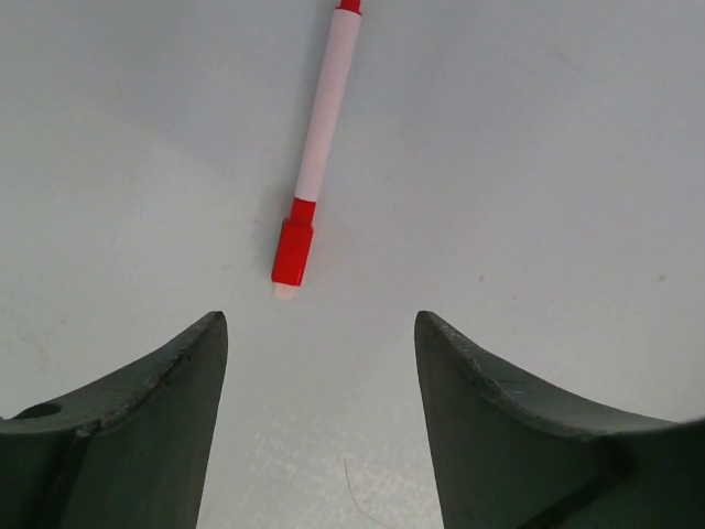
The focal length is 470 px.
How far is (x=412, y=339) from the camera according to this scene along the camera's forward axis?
21.4 centimetres

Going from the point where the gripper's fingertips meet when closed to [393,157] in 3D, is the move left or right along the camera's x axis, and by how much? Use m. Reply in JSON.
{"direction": "right", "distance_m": 0.026}

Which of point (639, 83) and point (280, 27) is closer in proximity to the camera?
point (280, 27)

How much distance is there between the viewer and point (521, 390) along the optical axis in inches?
3.37

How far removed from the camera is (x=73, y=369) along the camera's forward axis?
0.196 metres

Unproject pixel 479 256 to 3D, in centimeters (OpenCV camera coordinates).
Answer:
(5.4, -0.4, 20.6)

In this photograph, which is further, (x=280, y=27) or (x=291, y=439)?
(x=291, y=439)

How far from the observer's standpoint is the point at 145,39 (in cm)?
16.2

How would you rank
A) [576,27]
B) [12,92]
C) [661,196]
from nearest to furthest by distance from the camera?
1. [12,92]
2. [576,27]
3. [661,196]

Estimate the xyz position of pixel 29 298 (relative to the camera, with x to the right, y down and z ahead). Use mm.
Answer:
(-132, 14, 184)

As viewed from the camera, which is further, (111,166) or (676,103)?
(676,103)

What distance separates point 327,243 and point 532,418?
13.4 centimetres

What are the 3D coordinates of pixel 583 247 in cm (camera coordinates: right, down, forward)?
(10.0, -0.7, 21.1)

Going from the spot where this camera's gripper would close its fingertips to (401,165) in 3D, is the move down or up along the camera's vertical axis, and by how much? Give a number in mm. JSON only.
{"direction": "up", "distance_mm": 57}

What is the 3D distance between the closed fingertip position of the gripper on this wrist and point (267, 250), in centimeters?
5.5

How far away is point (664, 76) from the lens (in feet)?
0.632

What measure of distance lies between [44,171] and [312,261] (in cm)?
10.7

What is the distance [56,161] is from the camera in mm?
170

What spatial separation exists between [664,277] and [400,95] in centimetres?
14.8

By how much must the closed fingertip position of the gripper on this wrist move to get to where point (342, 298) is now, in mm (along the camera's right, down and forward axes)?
(5, -4, 54)

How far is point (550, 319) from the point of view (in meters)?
0.220

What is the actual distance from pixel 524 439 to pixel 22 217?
190 mm

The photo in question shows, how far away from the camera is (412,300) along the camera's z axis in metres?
0.208

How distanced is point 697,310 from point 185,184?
0.239 m

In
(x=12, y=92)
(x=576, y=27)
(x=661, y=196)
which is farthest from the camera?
(x=661, y=196)

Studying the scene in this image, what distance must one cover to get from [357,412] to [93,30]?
0.188 metres

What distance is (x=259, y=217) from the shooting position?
187 millimetres
